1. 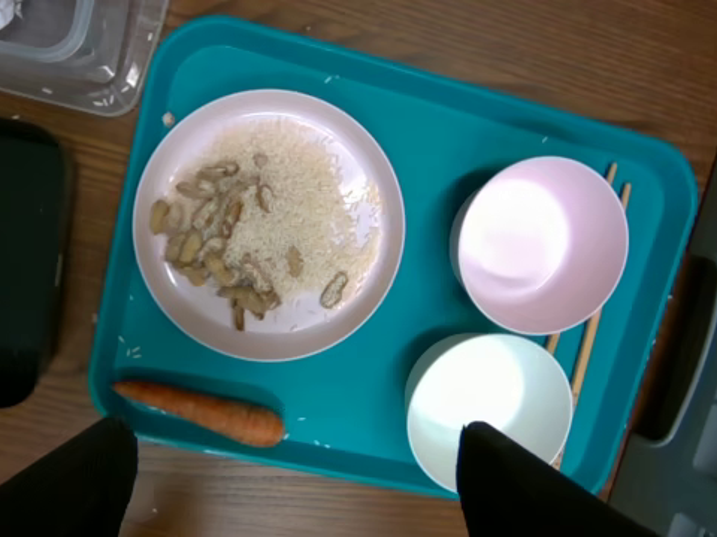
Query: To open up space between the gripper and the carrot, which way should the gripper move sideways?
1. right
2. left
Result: 1.
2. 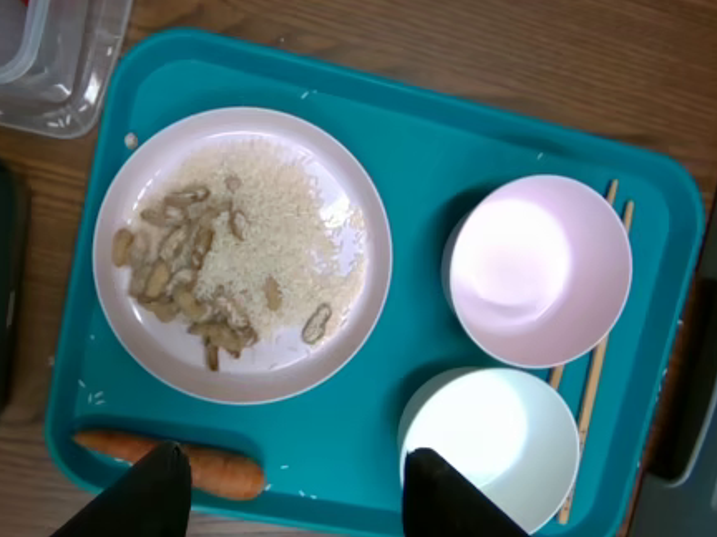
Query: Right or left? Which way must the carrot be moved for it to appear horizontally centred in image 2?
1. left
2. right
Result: 2.
